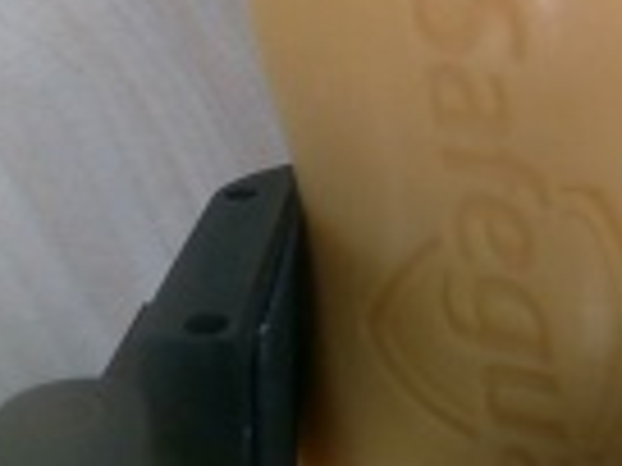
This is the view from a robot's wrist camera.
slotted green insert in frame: N
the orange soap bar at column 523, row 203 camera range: 7 cm
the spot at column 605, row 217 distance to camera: 7 cm
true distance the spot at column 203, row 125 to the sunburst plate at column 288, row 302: can't see any sunburst plate
